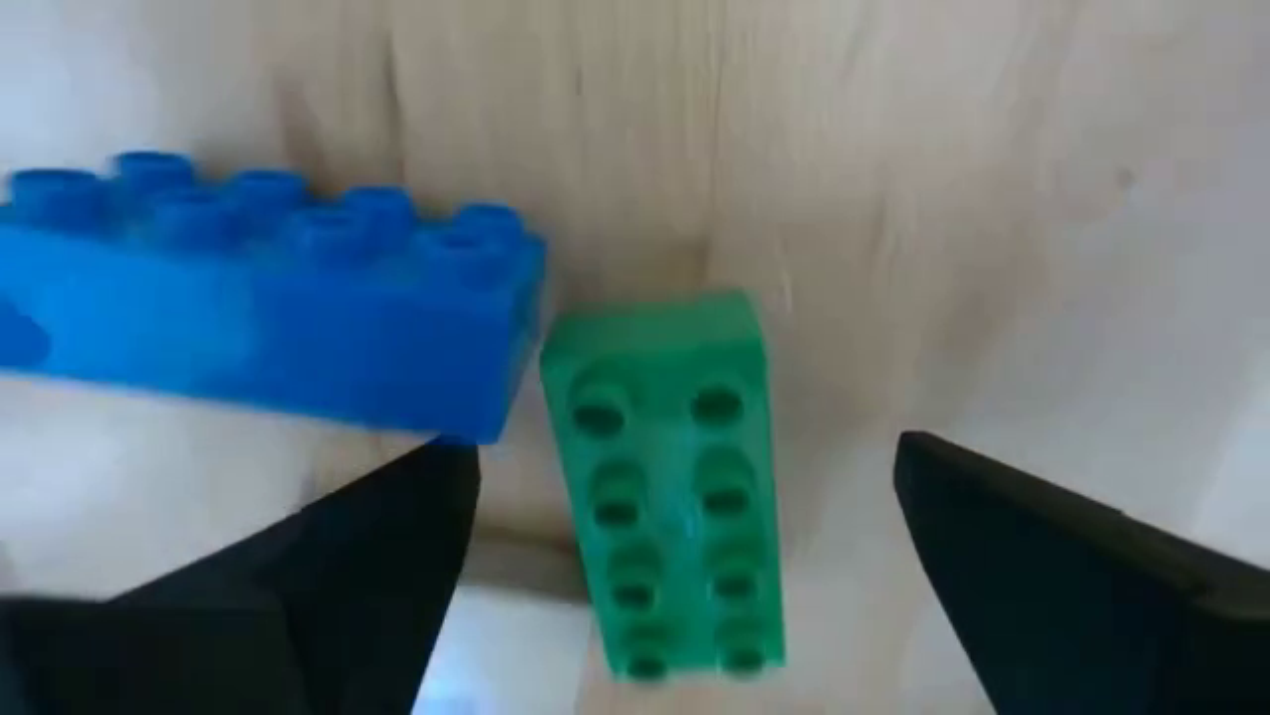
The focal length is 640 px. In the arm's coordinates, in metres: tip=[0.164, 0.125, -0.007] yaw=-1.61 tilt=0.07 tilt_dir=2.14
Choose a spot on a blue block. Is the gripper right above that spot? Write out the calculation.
Blue block: at (235, 290)
Going straight down, the gripper lands at: (693, 461)
Offset right in the picture: about -0.056 m
Offset up in the picture: about 0.037 m
Picture right, in the arm's axes = (cos(yaw), sin(yaw)) = (cos(-1.61), sin(-1.61)) = (-0.039, -0.999)
Picture up, in the arm's axes = (-sin(yaw), cos(yaw)) = (0.999, -0.039)
Move = offset right * picture right + offset up * picture up = -0.056 * (-0.039, -0.999) + 0.037 * (0.999, -0.039) = (0.039, 0.055) m
Goal = tip + move = (0.164, 0.125) + (0.039, 0.055) = (0.203, 0.180) m
Length of the move = sqrt(0.039^2 + 0.055^2) = 0.067 m
Lined up (within 0.02 m)? 0.067 >= 0.02, so no
